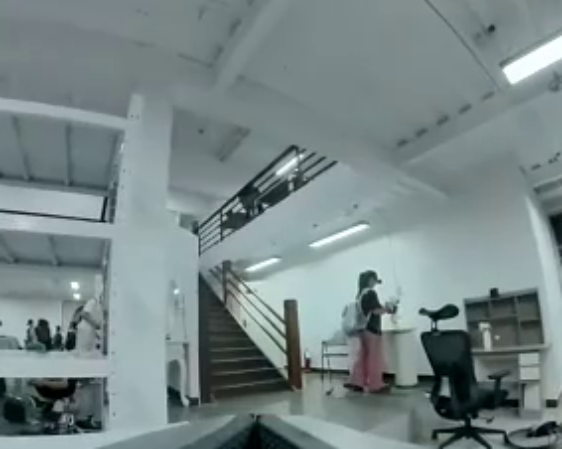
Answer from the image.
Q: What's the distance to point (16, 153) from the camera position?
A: Maybe 100.0 centimeters.
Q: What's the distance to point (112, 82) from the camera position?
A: Maybe 168.8 centimeters.
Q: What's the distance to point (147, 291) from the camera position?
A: Maybe 123.5 centimeters.
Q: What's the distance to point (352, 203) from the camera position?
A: Maybe 433.2 centimeters.
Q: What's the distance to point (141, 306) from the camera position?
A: Maybe 119.4 centimeters.
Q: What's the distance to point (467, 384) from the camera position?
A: Maybe 188.2 centimeters.
